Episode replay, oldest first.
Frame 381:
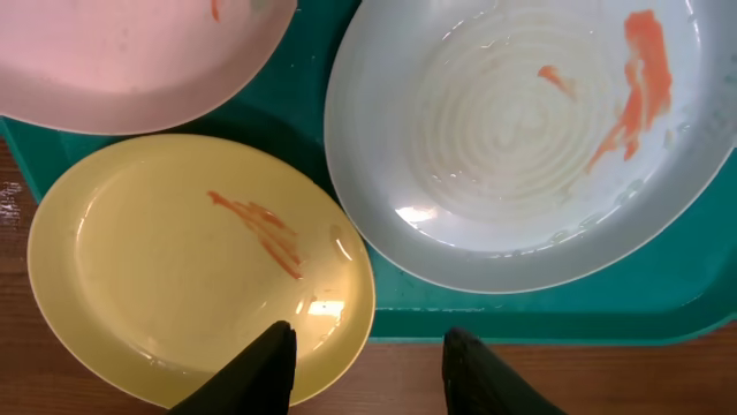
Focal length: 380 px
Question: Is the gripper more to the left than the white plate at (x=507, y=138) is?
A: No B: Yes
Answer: B

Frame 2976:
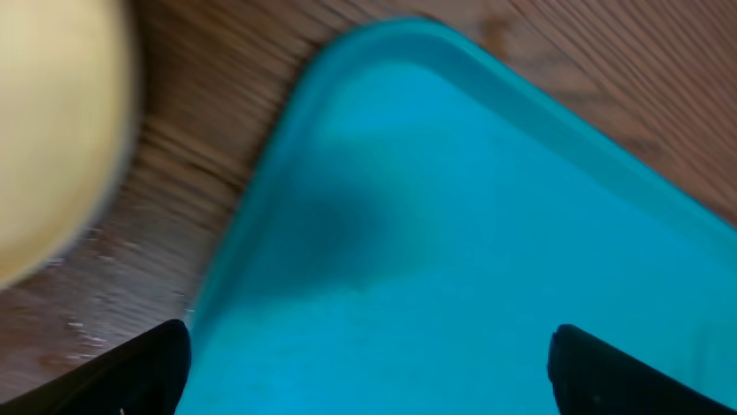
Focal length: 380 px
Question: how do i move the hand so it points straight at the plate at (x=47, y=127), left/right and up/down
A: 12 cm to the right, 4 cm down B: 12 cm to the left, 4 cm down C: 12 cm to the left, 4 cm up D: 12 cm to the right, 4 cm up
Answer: C

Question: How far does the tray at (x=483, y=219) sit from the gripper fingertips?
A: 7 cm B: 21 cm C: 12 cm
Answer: C

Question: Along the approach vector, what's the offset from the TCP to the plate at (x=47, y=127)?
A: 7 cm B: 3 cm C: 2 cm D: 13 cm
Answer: A

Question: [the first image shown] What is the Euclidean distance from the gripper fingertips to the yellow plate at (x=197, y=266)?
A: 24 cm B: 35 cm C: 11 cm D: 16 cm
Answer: D

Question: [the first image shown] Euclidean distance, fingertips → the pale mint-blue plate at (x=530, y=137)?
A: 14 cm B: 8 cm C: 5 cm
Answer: A

